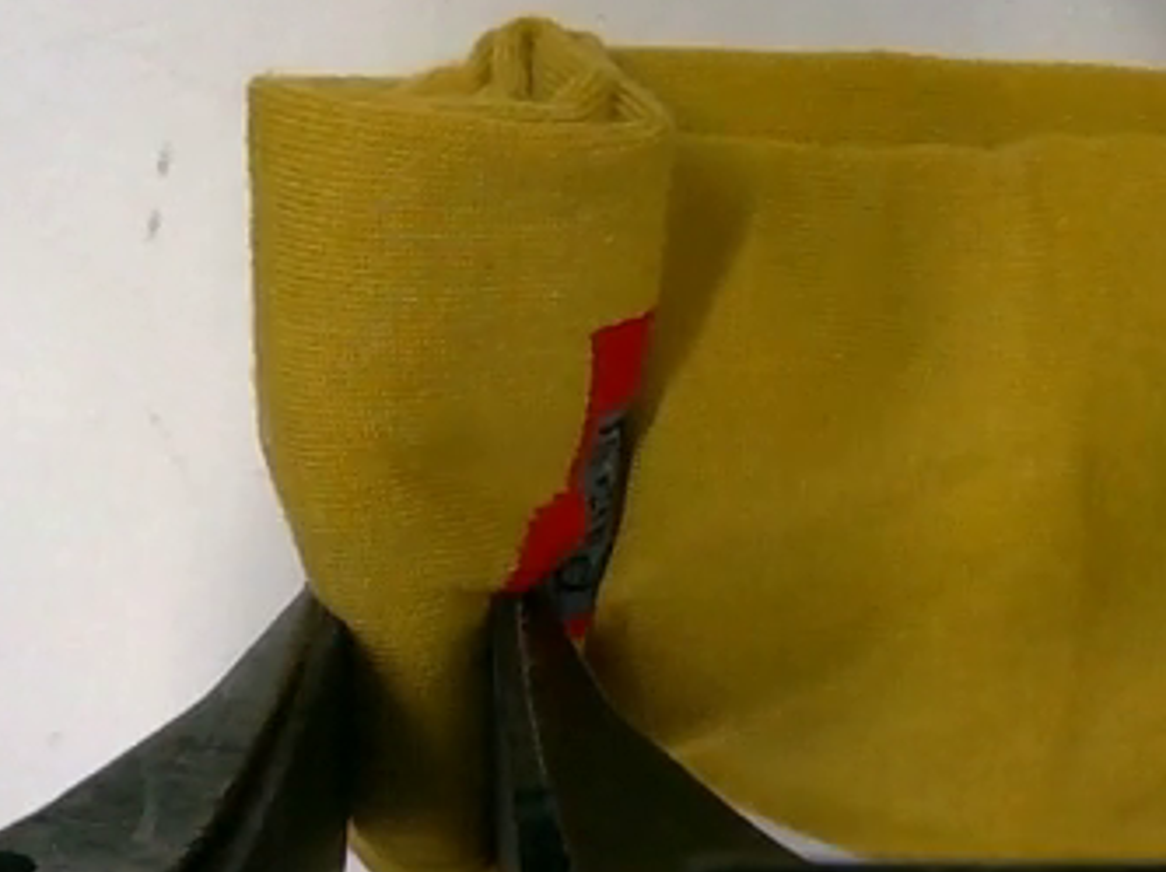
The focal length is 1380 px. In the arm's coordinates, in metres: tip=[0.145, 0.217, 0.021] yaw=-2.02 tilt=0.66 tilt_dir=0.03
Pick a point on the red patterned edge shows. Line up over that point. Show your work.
Red patterned edge shows: pixel (607, 428)
Going straight down, the gripper lands at: (423, 615)
Gap right in the image ≈ 0.021 m
Gap up in the image ≈ 0.025 m
Image right, in the arm's axes = (cos(yaw), sin(yaw)) = (cos(-2.02), sin(-2.02)) = (-0.434, -0.901)
Image up, in the arm's axes = (-sin(yaw), cos(yaw)) = (0.901, -0.434)
Move = gap right × image right + gap up × image up = 0.021 × (-0.434, -0.901) + 0.025 × (0.901, -0.434) = (0.013, -0.030) m
Target = tip + move = (0.145, 0.217) + (0.013, -0.030) = (0.158, 0.187) m
Distance to move = √(0.013² + (-0.030)²) = 0.033 m
Lined up before the move (within 0.02 m)? 0.033 ≥ 0.02, so no
